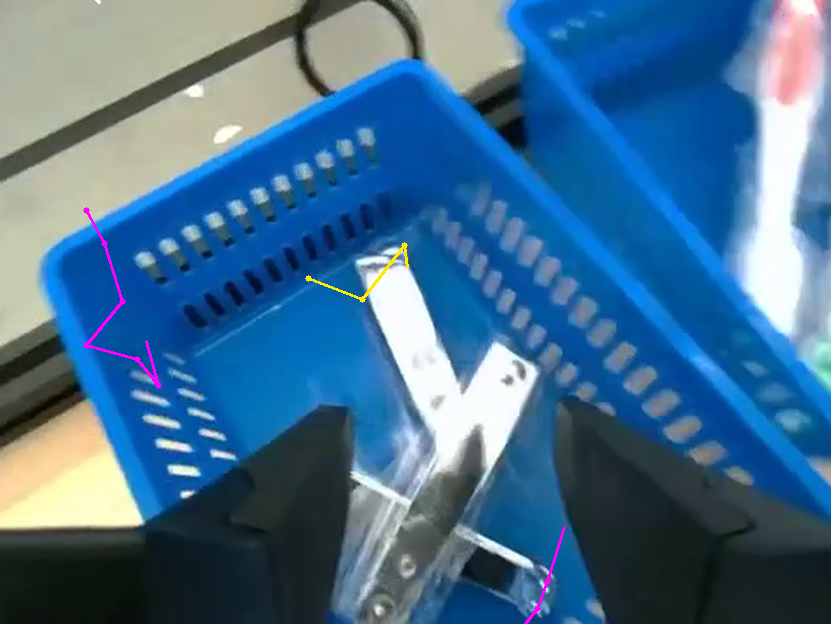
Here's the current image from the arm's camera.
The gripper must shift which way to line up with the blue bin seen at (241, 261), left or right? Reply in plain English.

The blue bin seen at (241, 261)? left.

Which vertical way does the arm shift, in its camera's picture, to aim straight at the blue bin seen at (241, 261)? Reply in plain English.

In the picture, up.

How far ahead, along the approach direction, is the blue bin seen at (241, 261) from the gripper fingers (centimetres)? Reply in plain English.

It's 6.6 centimeters.

